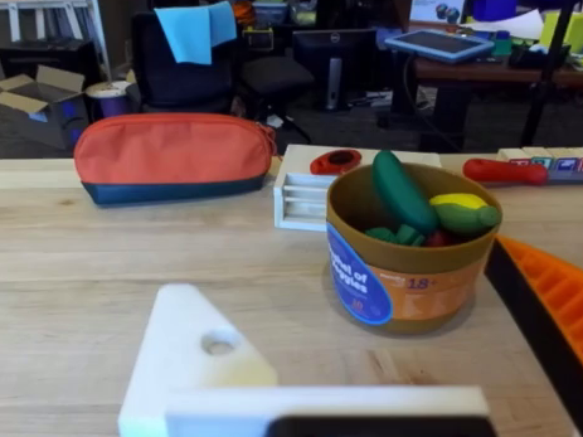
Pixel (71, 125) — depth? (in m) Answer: 2.811 m
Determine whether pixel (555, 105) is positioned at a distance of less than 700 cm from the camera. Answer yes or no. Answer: Yes
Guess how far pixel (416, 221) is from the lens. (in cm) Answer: 37.7 cm
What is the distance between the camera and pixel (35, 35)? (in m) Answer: 3.311 m
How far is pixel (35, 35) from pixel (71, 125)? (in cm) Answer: 104.0 cm
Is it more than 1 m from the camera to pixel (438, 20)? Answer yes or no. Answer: Yes
